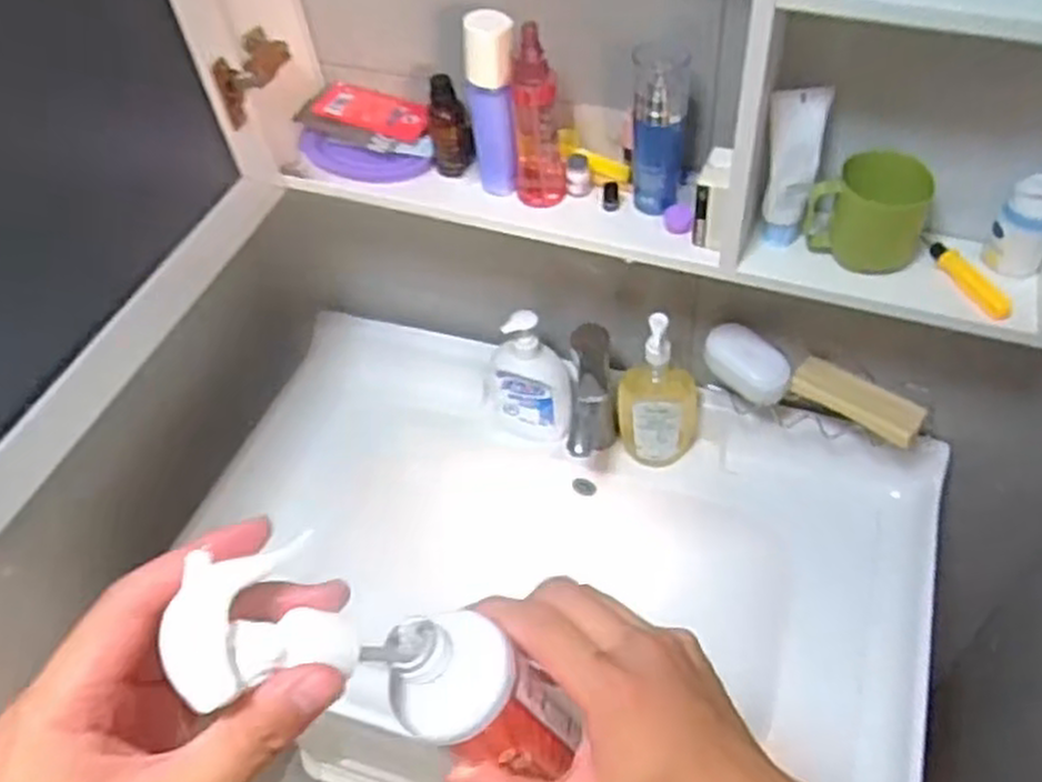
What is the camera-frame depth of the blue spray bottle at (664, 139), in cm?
73.7
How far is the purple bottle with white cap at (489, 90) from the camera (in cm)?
75.6
